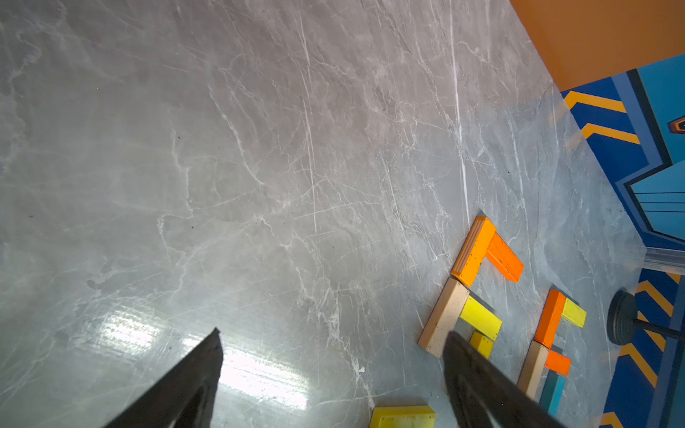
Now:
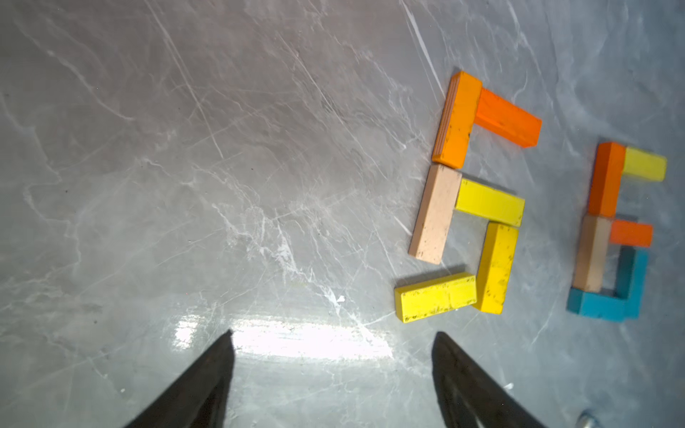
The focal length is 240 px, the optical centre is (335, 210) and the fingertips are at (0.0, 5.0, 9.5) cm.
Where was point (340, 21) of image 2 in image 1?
[420, 156]
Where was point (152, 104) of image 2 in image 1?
[281, 176]
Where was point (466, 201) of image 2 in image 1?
[466, 312]
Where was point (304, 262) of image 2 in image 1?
[345, 332]
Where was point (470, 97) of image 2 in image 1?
[487, 237]
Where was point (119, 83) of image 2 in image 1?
[263, 154]
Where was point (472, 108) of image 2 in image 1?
[486, 245]
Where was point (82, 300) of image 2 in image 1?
[167, 325]
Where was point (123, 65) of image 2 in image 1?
[271, 142]
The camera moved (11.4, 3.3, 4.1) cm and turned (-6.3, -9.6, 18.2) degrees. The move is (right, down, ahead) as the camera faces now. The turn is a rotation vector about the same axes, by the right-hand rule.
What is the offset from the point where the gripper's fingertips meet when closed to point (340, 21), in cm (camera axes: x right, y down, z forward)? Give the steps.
Same point in image 1: (420, 156)
Lens distortion: small
Corrected for the turn = (420, 156) rotated by (6.3, 9.6, -18.2) degrees = (444, 89)
Disparity in x = 444 - 340 = 104 px
Pixels from centre = 444 - 335 = 109 px
Depth = (focal length · move right - pixels from centre · move ahead) / disparity = (240 · 11.4 - 109 · 4.1) / 104 = (2736 - 446.9) / 104 = 2289.1 / 104 = 22.0 cm
Right of the camera ≈ 0.5 cm
Down from the camera ≈ -16.3 cm
From the fingertips = (right, down, depth) - fingertips = (0.5, -16.3, 22.0) - (0.0, 5.0, 9.5) = (0.5, -21.3, 12.5) cm
If I closed now, would that point be between the fingertips? no
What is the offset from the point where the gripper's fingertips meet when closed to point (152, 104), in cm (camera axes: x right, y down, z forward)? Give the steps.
Same point in image 1: (281, 176)
Lens distortion: small
Corrected for the turn = (281, 176) rotated by (6.3, 9.6, -18.2) degrees = (309, 163)
Disparity in x = 309 - 152 = 157 px
Pixels from centre = 309 - 335 = -26 px
Depth = (focal length · move right - pixels from centre · move ahead) / disparity = (240 · 11.4 - (-26) · 4.1) / 157 = (2736 - (-106.6)) / 157 = 2842.6 / 157 = 18.1 cm
Right of the camera ≈ -13.8 cm
Down from the camera ≈ -7.6 cm
From the fingertips = (right, down, depth) - fingertips = (-13.8, -7.6, 18.1) - (0.0, 5.0, 9.5) = (-13.8, -12.6, 8.6) cm
If I closed now, would that point be between the fingertips? no
